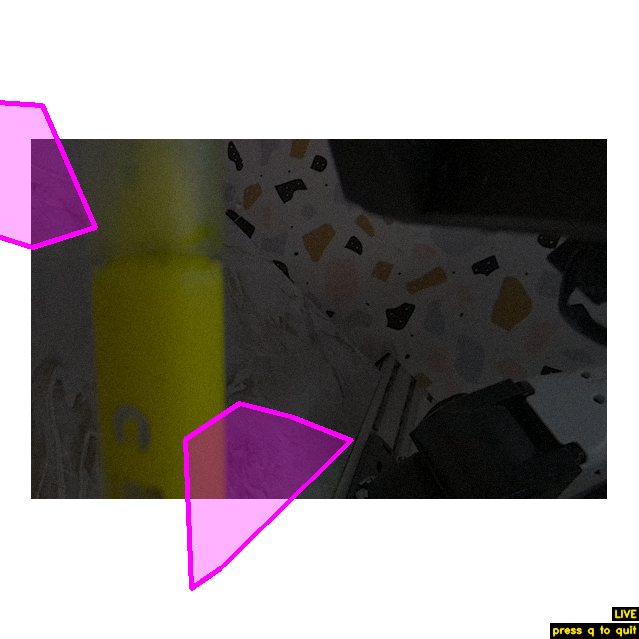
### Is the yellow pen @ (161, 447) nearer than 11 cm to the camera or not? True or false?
true

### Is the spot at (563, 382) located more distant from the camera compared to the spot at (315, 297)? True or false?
false

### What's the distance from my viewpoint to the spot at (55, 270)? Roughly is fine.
approximately 33 cm

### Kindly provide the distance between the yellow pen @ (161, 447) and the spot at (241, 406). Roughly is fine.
approximately 36 cm

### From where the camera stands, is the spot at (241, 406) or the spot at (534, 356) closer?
the spot at (241, 406)

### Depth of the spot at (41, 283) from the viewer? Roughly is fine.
approximately 31 cm

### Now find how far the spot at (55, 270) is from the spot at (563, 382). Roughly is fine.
approximately 39 cm

